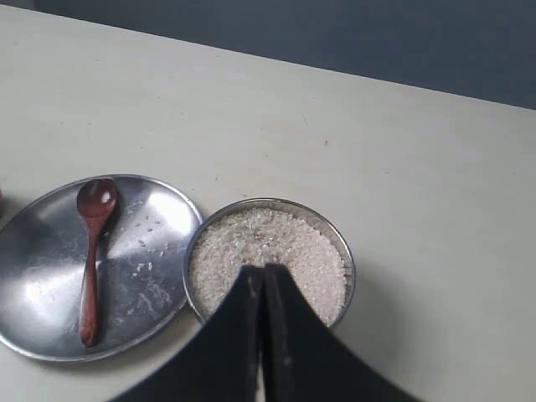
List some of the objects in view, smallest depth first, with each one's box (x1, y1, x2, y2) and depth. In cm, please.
- metal bowl of rice: [183, 198, 356, 327]; 35.4 cm
- round metal plate: [0, 175, 202, 362]; 41.2 cm
- red wooden spoon: [77, 179, 117, 347]; 43.5 cm

